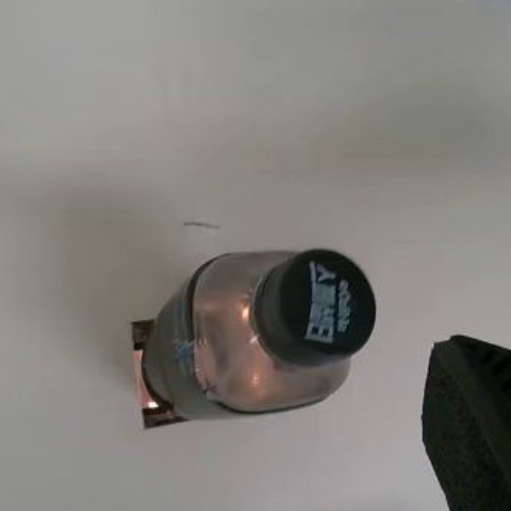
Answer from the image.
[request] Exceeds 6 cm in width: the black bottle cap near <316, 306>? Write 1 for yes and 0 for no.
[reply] 0
